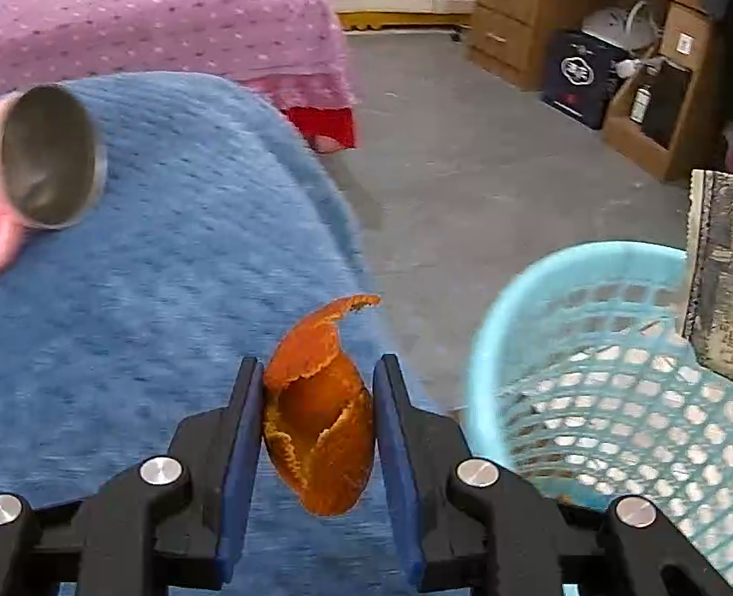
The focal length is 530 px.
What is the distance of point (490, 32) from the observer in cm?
196.6

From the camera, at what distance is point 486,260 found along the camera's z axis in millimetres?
1088

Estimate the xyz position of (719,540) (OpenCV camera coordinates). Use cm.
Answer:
(24.7, 17.4, 27.8)

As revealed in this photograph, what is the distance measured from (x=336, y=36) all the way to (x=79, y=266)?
2.869ft

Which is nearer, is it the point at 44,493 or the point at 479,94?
the point at 44,493

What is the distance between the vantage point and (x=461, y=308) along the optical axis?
3.192 feet

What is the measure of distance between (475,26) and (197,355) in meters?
2.242

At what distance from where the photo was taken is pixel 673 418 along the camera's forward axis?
32.9cm

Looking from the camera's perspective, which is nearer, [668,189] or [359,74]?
[668,189]

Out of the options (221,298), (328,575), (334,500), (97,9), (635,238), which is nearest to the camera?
(334,500)

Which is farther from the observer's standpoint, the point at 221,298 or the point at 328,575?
the point at 221,298

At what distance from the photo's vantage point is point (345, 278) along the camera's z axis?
0.831 feet

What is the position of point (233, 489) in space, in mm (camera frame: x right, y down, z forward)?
(-20, 30, 76)

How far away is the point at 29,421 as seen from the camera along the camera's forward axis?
164 mm

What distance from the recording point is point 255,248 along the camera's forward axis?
244 millimetres

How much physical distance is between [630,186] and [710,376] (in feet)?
4.272

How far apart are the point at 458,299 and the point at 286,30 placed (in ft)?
1.987

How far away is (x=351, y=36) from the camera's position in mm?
2274

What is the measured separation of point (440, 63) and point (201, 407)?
2.162 metres

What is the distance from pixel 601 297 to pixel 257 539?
0.784 feet

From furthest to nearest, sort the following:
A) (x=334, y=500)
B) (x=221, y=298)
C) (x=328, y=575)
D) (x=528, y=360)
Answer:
(x=528, y=360) > (x=221, y=298) > (x=328, y=575) > (x=334, y=500)

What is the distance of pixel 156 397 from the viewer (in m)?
0.180

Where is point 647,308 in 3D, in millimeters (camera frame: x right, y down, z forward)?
(178, 10, 302)
